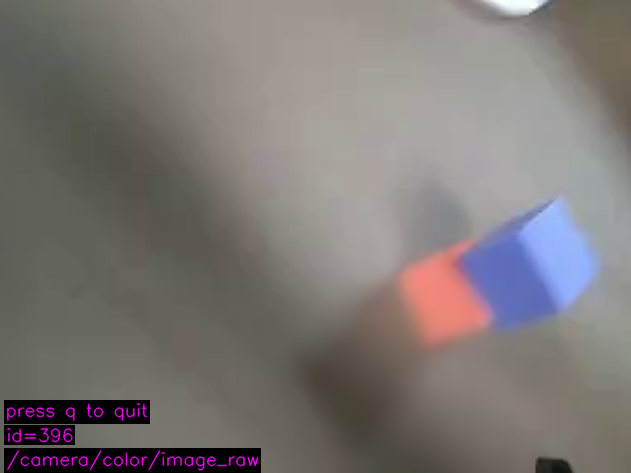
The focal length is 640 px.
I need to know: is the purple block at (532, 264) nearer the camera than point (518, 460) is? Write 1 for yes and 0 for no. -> 1
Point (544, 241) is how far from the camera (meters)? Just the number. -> 0.406
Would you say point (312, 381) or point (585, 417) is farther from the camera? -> point (585, 417)
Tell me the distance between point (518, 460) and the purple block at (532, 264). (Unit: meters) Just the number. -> 0.193
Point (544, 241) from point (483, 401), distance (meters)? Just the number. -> 0.159
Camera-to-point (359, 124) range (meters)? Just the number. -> 0.525
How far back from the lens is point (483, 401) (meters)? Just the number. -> 0.497
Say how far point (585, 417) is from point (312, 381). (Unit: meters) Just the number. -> 0.293
